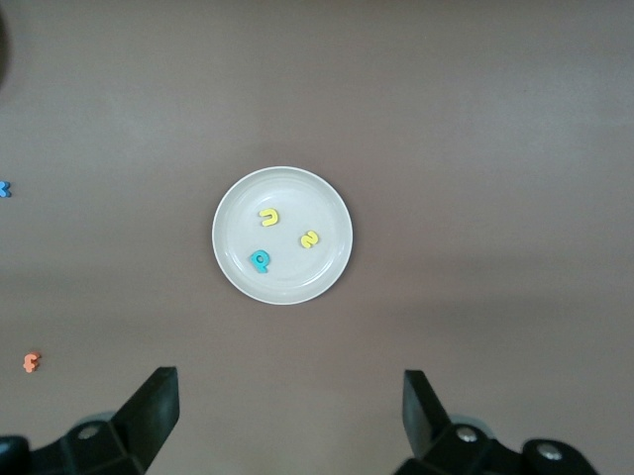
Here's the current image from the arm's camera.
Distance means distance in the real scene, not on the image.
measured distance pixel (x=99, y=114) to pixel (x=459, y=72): 20.1 inches.
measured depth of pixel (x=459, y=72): 20.9 inches.
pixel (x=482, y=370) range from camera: 23.5 inches.
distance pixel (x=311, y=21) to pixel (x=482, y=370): 22.7 inches.
